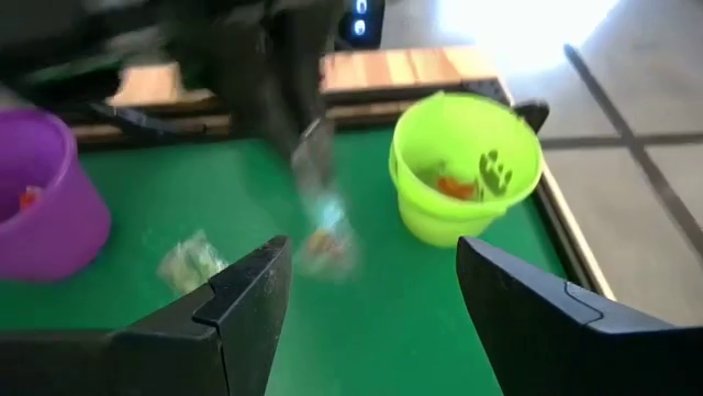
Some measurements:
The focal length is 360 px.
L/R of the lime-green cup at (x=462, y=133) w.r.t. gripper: right
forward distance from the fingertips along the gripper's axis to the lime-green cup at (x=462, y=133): 13.1 in
